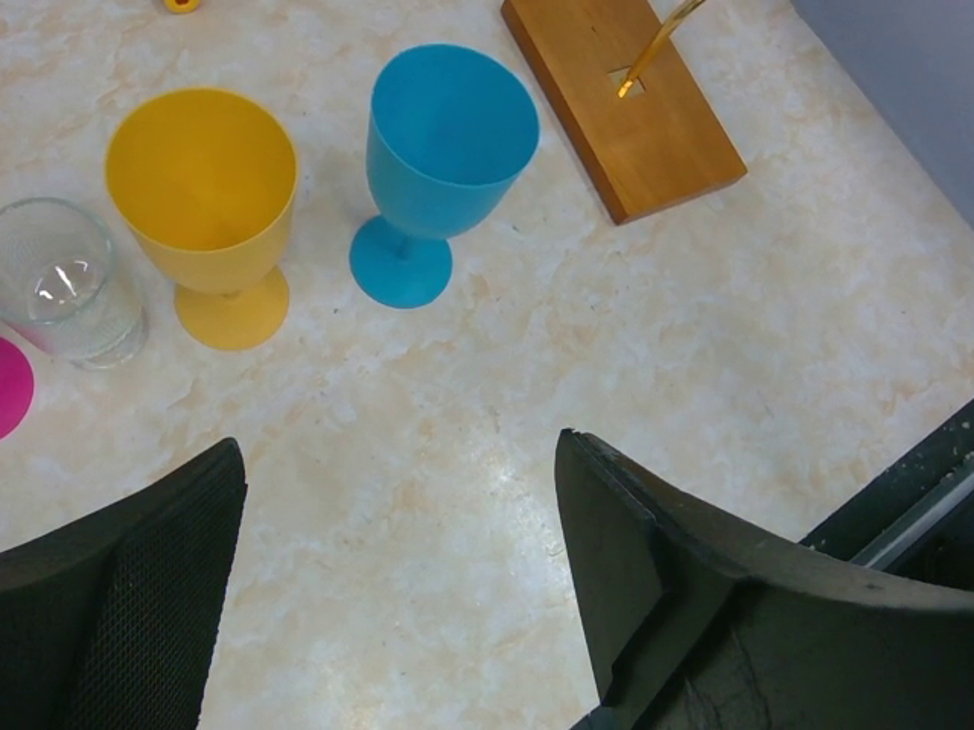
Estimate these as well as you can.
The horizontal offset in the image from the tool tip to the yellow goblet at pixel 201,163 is 106 mm to the left.
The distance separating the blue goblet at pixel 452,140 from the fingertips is 280 mm.
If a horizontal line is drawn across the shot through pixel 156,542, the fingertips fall above it.
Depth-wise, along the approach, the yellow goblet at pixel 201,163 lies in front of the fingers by 214 mm.
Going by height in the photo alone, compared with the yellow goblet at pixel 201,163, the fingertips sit lower.
